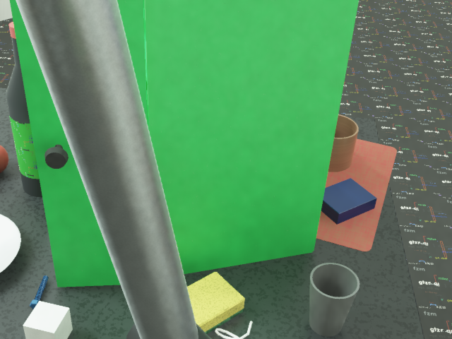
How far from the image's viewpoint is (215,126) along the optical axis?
2.536 feet

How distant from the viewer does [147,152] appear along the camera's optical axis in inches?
17.73

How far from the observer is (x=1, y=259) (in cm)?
90.7

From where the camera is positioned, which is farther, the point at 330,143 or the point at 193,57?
the point at 330,143

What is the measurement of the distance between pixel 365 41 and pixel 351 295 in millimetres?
3330

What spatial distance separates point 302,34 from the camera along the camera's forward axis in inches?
28.78

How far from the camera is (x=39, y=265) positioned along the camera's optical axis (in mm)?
914

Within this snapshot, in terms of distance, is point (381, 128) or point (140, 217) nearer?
point (140, 217)

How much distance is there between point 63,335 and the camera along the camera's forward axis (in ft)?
2.60

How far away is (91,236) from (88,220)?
2.8 cm

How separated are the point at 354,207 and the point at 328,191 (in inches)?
2.24

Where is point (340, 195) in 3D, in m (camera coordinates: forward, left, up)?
(1.051, -0.201, -0.045)

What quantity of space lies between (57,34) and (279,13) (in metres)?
0.40

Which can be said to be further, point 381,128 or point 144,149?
point 381,128

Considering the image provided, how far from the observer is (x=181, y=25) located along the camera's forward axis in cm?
68.1

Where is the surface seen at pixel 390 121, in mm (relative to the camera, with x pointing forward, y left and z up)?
(3060, -839, 246)

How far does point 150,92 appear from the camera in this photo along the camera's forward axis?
71.9 centimetres
